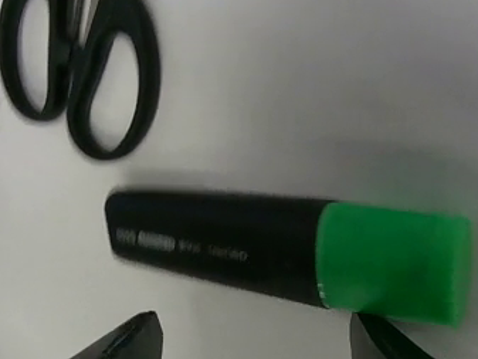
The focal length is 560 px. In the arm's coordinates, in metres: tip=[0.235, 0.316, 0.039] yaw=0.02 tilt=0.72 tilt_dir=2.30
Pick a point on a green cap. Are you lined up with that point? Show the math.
Green cap: at (387, 263)
Going straight down, the gripper lands at: (284, 299)
Offset right in the image ≈ 0.035 m
Offset up in the image ≈ 0.023 m
Image right, in the arm's axes = (cos(yaw), sin(yaw)) = (cos(0.02), sin(0.02)) = (1.000, 0.020)
Image up, in the arm's axes = (-sin(yaw), cos(yaw)) = (-0.020, 1.000)
Move = offset right × image right + offset up × image up = 0.035 × (1.000, 0.020) + 0.023 × (-0.020, 1.000) = (0.035, 0.024) m
New position = tip + move = (0.235, 0.316) + (0.035, 0.024) = (0.270, 0.340) m
Distance to move = √(0.035² + 0.024²) = 0.042 m
Lined up (within 0.02 m)? 0.042 ≥ 0.02, so no
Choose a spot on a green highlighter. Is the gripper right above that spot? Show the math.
Green highlighter: at (311, 251)
Going straight down, the gripper lands at: (284, 299)
Offset right in the image ≈ 0.017 m
Offset up in the image ≈ 0.023 m
Image right, in the arm's axes = (cos(yaw), sin(yaw)) = (cos(0.02), sin(0.02)) = (1.000, 0.020)
Image up, in the arm's axes = (-sin(yaw), cos(yaw)) = (-0.020, 1.000)
Move = offset right × image right + offset up × image up = 0.017 × (1.000, 0.020) + 0.023 × (-0.020, 1.000) = (0.017, 0.023) m
New position = tip + move = (0.235, 0.316) + (0.017, 0.023) = (0.252, 0.339) m
Distance to move = √(0.017² + 0.023²) = 0.029 m
Lined up (within 0.02 m)? 0.029 ≥ 0.02, so no
